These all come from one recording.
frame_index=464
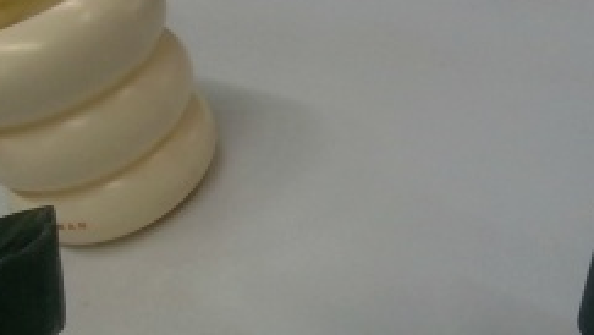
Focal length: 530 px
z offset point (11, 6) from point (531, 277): 56 millimeters
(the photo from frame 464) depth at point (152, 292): 205 millimeters
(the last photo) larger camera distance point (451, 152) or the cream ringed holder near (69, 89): point (451, 152)
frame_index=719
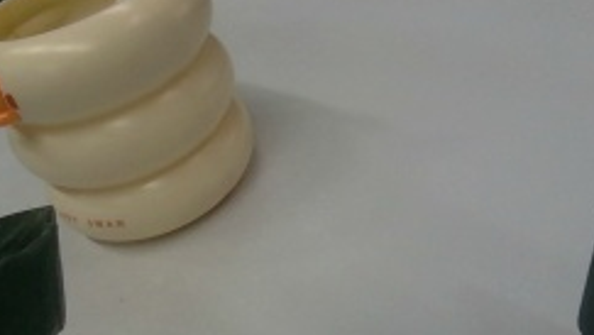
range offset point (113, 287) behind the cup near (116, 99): 31 millimeters
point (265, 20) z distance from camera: 397 millimeters
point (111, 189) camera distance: 209 millimeters
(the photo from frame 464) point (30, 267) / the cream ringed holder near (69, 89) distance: 119 millimeters
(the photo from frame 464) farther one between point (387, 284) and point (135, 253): point (135, 253)
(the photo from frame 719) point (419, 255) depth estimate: 199 millimeters
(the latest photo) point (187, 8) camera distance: 197 millimeters
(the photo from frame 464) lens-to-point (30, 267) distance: 76 millimeters
